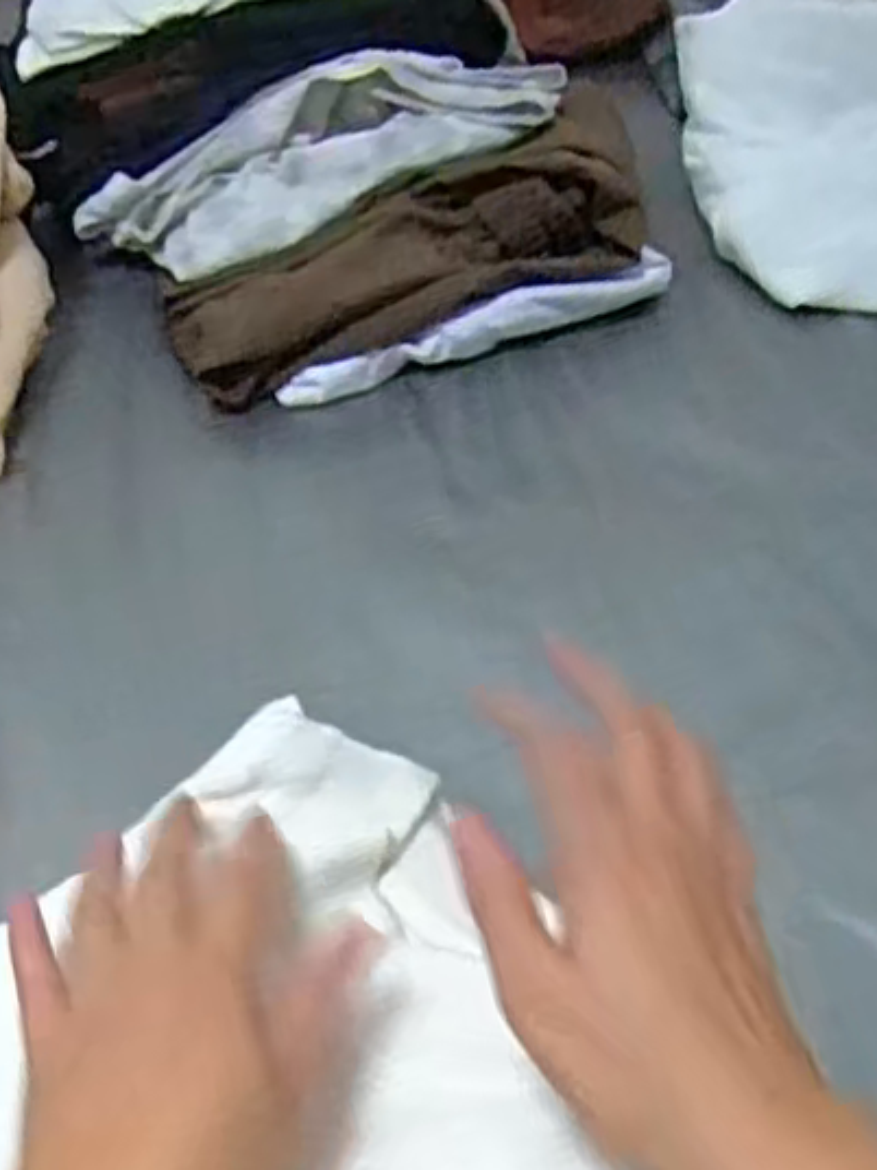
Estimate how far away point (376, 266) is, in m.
0.719
